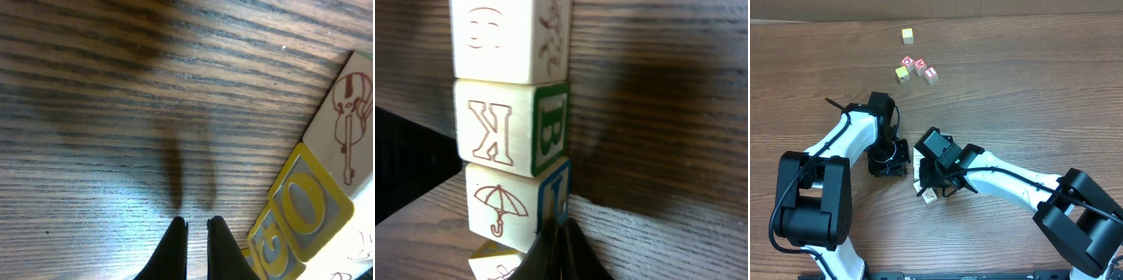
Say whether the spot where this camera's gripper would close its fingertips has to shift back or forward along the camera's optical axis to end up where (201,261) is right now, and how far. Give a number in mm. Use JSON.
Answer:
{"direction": "forward", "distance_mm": 33}

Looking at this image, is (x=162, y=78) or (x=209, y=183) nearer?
(x=162, y=78)

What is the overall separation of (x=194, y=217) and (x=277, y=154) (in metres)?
0.042

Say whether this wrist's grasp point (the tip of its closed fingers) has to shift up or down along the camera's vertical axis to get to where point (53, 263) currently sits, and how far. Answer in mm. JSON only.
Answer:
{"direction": "down", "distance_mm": 18}

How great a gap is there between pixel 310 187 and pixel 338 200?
1.1 cm

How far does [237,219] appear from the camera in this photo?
108mm

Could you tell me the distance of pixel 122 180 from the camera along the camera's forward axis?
83 mm

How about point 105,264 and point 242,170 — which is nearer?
point 242,170

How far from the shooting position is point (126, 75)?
0.061 m

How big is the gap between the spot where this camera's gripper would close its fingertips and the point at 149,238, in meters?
0.023

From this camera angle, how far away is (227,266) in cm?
6.0

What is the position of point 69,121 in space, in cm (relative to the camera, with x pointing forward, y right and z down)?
(6.7, -3.1, -0.5)

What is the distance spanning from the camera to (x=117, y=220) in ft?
0.314

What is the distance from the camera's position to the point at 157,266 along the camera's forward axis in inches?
2.38

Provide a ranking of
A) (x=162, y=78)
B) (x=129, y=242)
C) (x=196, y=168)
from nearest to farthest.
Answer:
(x=162, y=78) < (x=196, y=168) < (x=129, y=242)

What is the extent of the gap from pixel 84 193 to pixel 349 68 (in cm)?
8.8

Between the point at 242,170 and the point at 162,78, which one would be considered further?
the point at 242,170

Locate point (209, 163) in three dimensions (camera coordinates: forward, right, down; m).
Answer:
(0.085, 0.008, 0.008)

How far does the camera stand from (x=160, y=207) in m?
0.095

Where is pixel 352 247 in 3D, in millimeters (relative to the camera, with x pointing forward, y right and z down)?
(72, 49, 32)

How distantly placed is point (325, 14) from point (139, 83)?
48 mm

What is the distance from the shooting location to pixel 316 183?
74 mm

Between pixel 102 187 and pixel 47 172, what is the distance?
0.056ft

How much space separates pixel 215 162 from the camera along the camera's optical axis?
8.5 cm

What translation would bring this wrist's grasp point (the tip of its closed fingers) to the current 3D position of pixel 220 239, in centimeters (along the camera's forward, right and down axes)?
(-2.2, 0.8, -0.5)

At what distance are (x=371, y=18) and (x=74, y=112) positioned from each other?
0.260 feet

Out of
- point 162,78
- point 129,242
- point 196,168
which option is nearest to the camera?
point 162,78
